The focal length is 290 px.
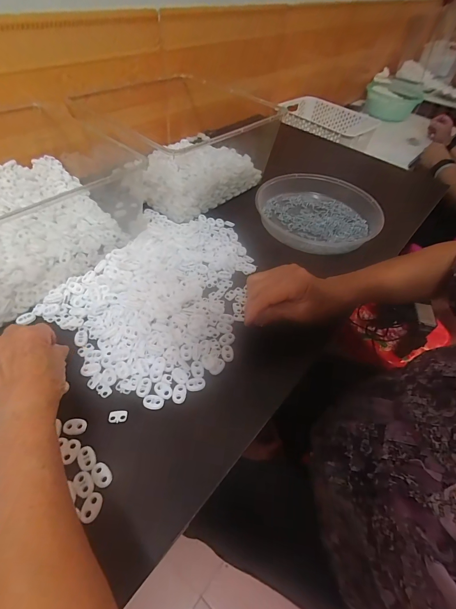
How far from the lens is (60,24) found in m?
0.468

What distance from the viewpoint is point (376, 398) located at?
38.4cm

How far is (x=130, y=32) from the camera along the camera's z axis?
55.7 centimetres

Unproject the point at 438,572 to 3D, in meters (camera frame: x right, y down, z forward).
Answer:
(0.118, 0.149, 0.163)

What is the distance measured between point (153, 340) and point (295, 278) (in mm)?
190

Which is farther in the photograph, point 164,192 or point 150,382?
point 164,192

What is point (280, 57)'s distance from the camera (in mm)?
950

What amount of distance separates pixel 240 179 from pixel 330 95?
1309 mm

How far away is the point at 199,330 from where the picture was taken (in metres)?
0.382

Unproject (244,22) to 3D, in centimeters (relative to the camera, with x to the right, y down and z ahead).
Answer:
(4.1, -71.2, 73.8)

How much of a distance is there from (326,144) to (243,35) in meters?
0.353

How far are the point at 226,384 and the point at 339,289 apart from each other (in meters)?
0.176

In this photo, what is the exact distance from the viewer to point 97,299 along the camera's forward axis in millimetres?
393

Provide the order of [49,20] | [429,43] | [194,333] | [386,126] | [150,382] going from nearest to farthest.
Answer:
[150,382] < [194,333] < [49,20] < [386,126] < [429,43]

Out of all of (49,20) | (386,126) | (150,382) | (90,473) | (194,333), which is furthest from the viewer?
(386,126)

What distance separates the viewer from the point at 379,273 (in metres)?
0.373

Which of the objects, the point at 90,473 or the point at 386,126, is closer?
the point at 90,473

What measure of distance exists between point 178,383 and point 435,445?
0.250 m

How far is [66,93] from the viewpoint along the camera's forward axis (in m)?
0.531

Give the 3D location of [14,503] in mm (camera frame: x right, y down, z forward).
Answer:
(-133, 124, 182)

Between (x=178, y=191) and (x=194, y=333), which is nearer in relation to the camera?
(x=194, y=333)

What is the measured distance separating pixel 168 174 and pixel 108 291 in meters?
0.278

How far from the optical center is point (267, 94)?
1.085 meters
